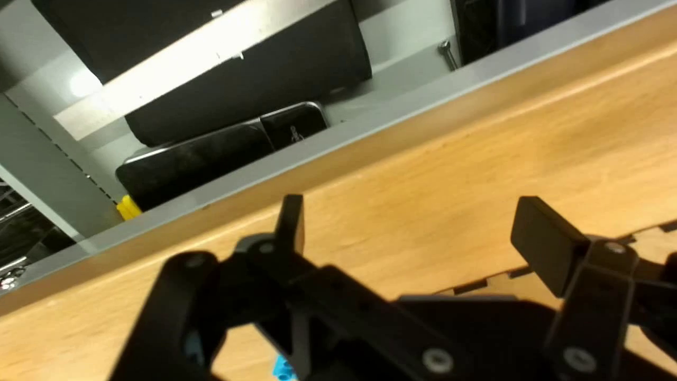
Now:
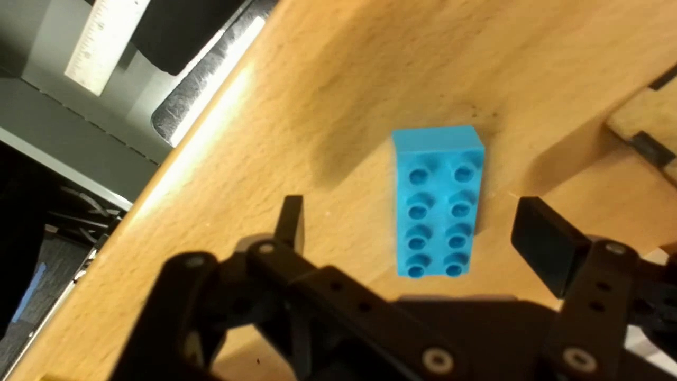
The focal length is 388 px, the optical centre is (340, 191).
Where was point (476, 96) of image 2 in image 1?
hidden
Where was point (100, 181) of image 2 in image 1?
[53, 207]
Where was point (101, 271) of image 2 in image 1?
[47, 311]
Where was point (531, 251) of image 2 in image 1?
on the gripper
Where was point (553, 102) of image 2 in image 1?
hidden
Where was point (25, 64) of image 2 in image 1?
[14, 85]
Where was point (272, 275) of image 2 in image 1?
on the gripper
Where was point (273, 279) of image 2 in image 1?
on the gripper
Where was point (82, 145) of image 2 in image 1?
[44, 169]
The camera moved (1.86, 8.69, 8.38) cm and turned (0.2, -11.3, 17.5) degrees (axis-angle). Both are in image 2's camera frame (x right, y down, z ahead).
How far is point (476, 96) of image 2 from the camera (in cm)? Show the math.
In image 1: hidden, so can't triangulate
Estimated depth: about 14.7 cm
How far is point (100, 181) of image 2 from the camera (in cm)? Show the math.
In image 1: (53, 207)
Lens distortion: small
Corrected for the turn = (53, 207) rotated by (-0.2, 11.3, -17.5) degrees = (172, 272)
Shift in y = 272 - 181 = 91 px
Pixels from centre = 272 - 191 = 81 px
Depth = (focal length * move down - pixels from centre * move ahead) / shift = (388 * 8.69 - 81 * 8.38) / 91 = (3371.72 - 678.78) / 91 = 2692.94 / 91 = 29.6 cm
